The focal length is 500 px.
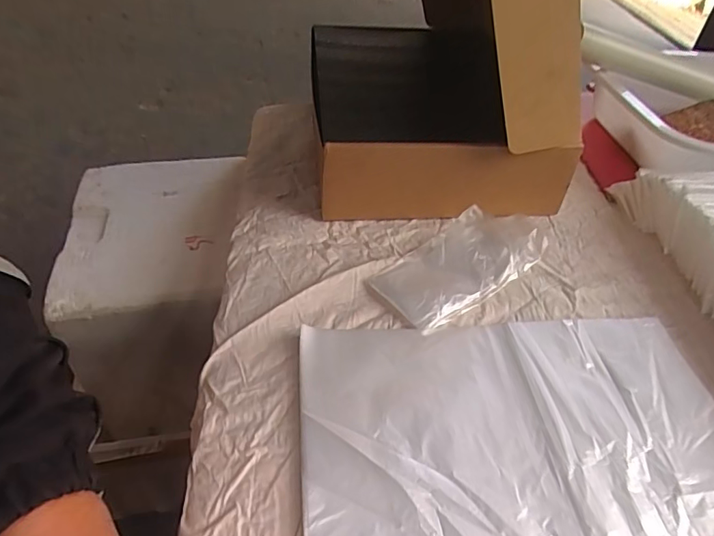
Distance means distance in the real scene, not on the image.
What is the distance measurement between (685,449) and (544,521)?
0.121m

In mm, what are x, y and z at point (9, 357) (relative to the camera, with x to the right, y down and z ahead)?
(-166, 43, 240)

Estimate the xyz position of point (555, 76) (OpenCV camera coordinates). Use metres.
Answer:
(0.175, -0.169, 0.443)

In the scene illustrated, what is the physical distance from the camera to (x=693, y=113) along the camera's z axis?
63.2 cm

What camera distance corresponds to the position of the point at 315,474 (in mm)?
321

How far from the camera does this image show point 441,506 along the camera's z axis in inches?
12.28

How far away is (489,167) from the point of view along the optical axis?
487 mm

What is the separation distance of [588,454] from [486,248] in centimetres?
19.9

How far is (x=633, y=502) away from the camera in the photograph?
318mm

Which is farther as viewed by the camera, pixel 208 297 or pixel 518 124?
pixel 208 297

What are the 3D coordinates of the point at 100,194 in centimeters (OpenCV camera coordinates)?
(-39.1, -11.2, 76.5)

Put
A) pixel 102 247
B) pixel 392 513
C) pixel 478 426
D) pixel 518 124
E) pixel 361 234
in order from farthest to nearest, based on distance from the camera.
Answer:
pixel 102 247, pixel 361 234, pixel 518 124, pixel 478 426, pixel 392 513

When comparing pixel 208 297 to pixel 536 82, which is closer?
pixel 536 82

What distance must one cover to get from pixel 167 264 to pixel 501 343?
0.461 m

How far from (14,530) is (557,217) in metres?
0.516

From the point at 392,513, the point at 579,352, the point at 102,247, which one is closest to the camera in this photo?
the point at 392,513

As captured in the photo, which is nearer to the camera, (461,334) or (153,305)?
(461,334)

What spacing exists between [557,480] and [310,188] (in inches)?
14.71

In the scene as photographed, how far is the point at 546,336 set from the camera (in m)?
0.411

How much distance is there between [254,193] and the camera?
0.568m

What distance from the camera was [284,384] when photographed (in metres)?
0.376

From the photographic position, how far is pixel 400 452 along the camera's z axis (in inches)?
13.17

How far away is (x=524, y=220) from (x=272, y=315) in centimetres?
26.4
